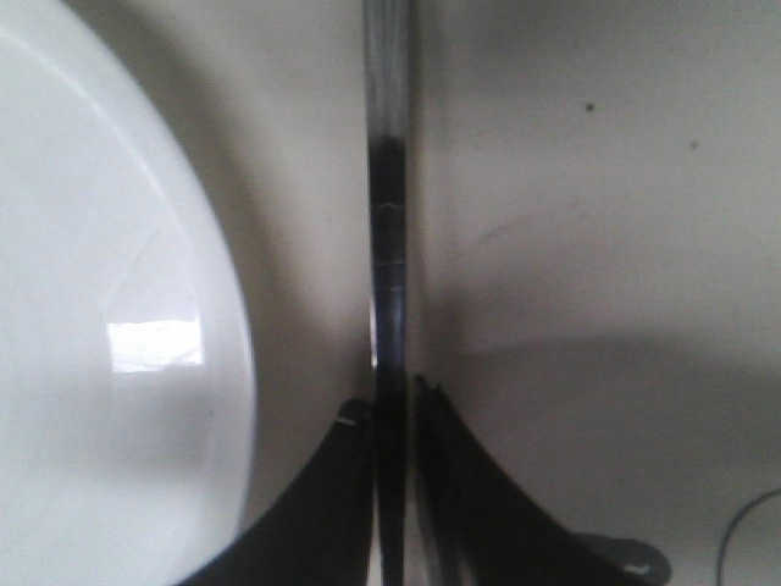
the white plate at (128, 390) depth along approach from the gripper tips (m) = 0.01
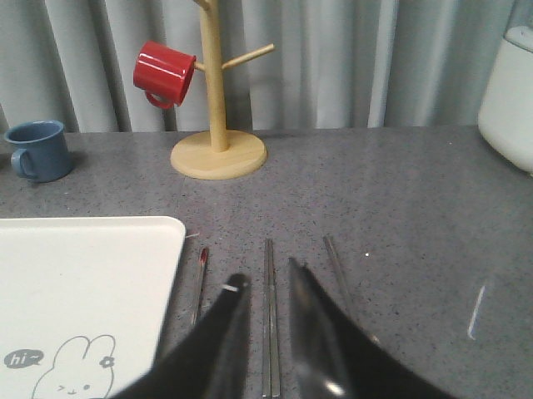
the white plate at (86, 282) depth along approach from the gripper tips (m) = 0.26
